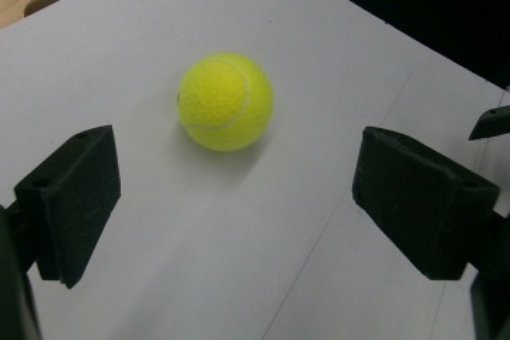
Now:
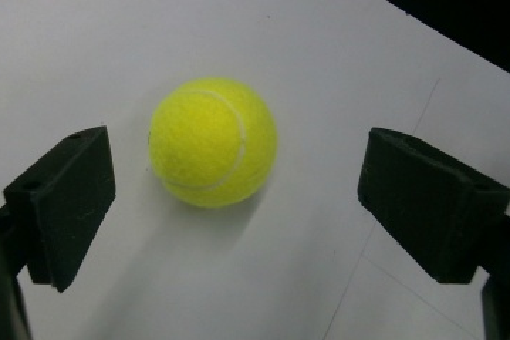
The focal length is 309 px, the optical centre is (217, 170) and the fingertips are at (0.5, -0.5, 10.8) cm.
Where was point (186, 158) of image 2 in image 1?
[207, 104]
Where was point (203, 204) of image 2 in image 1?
[216, 146]
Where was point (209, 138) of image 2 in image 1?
[224, 90]
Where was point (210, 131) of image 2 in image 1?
[225, 85]
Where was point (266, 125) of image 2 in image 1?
[265, 85]
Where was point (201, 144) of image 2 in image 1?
[218, 93]
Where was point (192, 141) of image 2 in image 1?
[212, 92]
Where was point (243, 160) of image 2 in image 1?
[248, 106]
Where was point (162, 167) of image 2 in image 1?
[189, 113]
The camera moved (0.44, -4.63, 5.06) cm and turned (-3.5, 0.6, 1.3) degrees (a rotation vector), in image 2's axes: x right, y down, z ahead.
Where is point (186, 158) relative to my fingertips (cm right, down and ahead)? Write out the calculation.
Match in image 1: (207, 104)
Lens distortion: small
Without the rotation = (207, 104) rotated by (3.5, -0.6, -1.3) degrees = (202, 84)
Parallax in y = 84 - 158 = -74 px
Pixels from centre = 84 - 170 = -86 px
Depth = (focal length * move down - pixels from centre * move ahead) / parallax = (309 * (-4.63) - (-86) * 5.06) / (-74) = (-1430.67 - (-435.16)) / (-74) = -995.51 / (-74) = 13.5 cm
Right of the camera = (x - centre x) * depth / focal length = (186 - 217) * 13.5 / 309 = -1.4 cm
Down from the camera = (y - centre y) * depth / focal length = (158 - 170) * 13.5 / 309 = -0.5 cm
From the fingertips = (right, down, depth) - fingertips = (-1.4, -0.5, 13.5) - (0.5, -0.5, 10.8) = (-1.9, 0.0, 2.7) cm
Between the fingers? no
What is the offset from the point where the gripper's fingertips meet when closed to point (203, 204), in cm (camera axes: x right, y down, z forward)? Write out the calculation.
Match in image 1: (216, 146)
Lens distortion: small
Without the rotation = (216, 146) rotated by (3.5, -0.6, -1.3) degrees = (212, 127)
Parallax in y = 127 - 204 = -77 px
Pixels from centre = 127 - 170 = -43 px
Depth = (focal length * move down - pixels from centre * move ahead) / parallax = (309 * (-4.63) - (-43) * 5.06) / (-77) = (-1430.67 - (-217.58)) / (-77) = -1213.09 / (-77) = 15.8 cm
Right of the camera = (x - centre x) * depth / focal length = (203 - 217) * 15.8 / 309 = -0.7 cm
Down from the camera = (y - centre y) * depth / focal length = (204 - 170) * 15.8 / 309 = 1.7 cm
From the fingertips = (right, down, depth) - fingertips = (-0.7, 1.7, 15.8) - (0.5, -0.5, 10.8) = (-1.2, 2.2, 5.0) cm
Between the fingers? no
